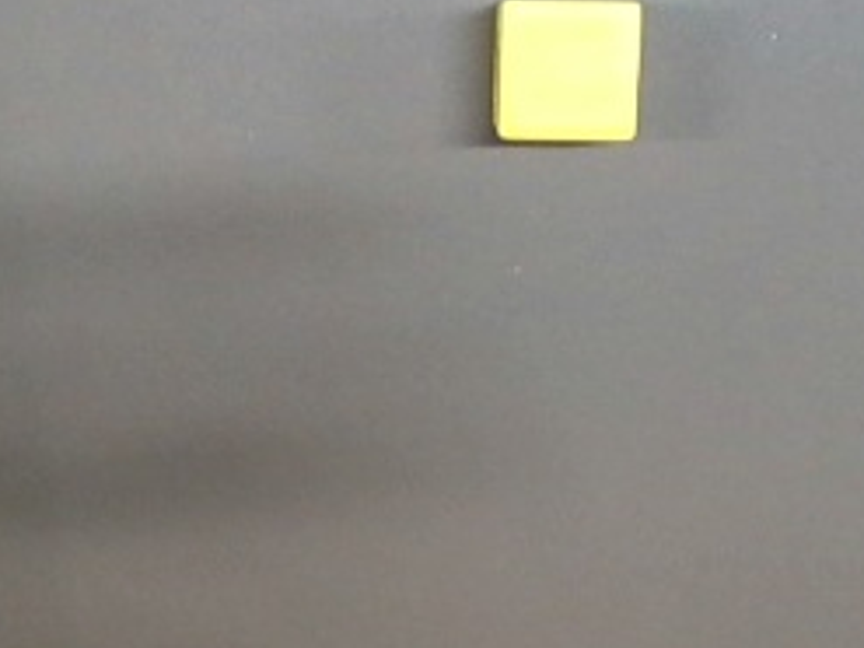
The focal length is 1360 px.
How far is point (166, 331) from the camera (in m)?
0.563
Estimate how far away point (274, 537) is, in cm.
58.5
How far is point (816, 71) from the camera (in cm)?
53.3
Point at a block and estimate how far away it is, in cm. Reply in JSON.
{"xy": [564, 50], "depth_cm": 50.7}
